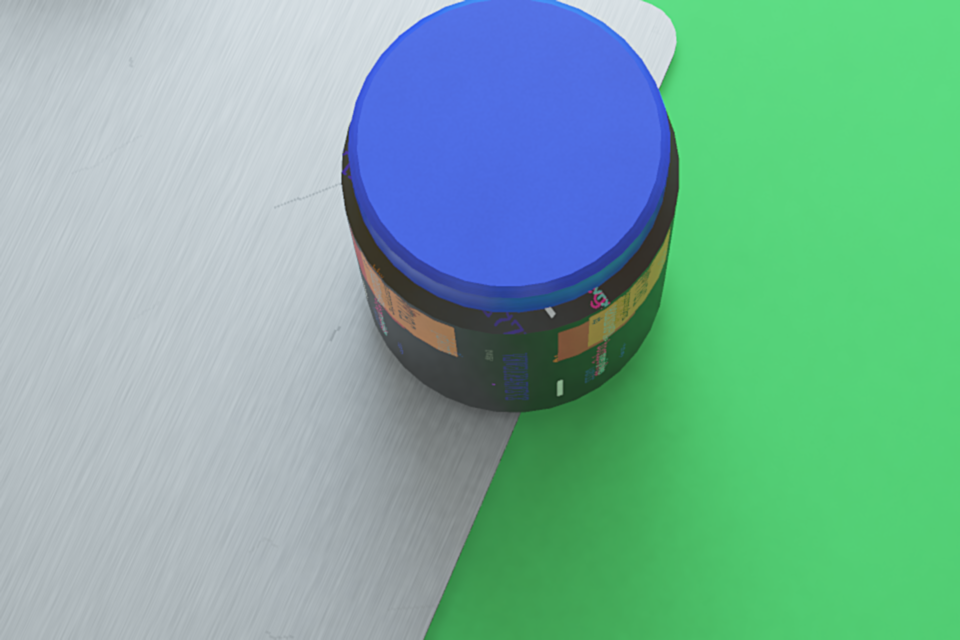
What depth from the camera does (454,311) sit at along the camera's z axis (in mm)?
553

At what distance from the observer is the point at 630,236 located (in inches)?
21.23

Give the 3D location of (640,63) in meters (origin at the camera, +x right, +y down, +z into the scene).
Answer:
(0.034, -0.055, 0.549)

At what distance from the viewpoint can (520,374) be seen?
588 millimetres

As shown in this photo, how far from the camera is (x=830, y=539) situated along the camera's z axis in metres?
0.62

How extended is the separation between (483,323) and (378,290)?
0.108 feet

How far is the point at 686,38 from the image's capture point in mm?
658

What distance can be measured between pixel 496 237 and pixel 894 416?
0.459 ft

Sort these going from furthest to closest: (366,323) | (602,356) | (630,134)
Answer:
(366,323)
(602,356)
(630,134)

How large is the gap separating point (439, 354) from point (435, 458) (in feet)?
0.16

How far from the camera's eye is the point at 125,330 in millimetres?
638

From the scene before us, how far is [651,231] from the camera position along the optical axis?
55.6cm

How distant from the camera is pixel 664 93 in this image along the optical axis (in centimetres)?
65.4

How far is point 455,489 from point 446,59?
0.403 feet

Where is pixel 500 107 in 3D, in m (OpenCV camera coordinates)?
(0.004, -0.045, 0.546)

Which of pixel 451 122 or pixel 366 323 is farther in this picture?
pixel 366 323

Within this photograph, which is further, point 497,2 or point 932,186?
point 932,186

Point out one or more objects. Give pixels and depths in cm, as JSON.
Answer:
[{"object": "jar", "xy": [511, 201], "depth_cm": 54.1}]
